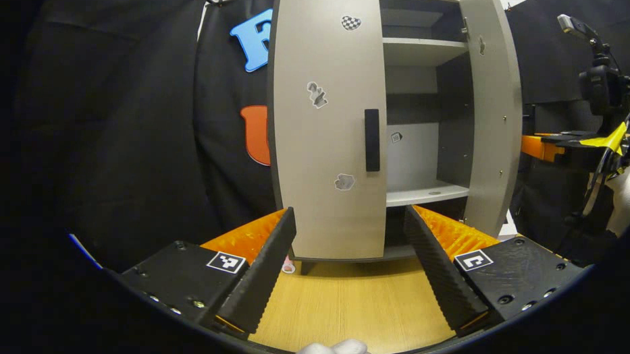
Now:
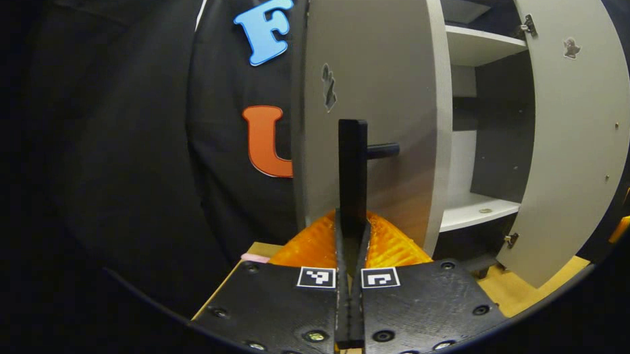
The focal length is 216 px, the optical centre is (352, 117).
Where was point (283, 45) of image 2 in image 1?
hidden
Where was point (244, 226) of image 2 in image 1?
[242, 209]
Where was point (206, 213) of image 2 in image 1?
[211, 198]
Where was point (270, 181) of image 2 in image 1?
[264, 169]
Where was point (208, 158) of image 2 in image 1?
[212, 150]
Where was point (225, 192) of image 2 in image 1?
[227, 178]
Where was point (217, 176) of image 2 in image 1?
[221, 164]
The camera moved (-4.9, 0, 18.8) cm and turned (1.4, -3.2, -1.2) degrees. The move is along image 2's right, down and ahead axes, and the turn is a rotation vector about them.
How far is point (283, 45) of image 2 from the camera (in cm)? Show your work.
In image 1: hidden, so can't triangulate
Depth: about 71.7 cm
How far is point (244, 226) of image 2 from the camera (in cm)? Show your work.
In image 1: (242, 209)
Lens distortion: too large to triangulate
Depth: about 69.6 cm
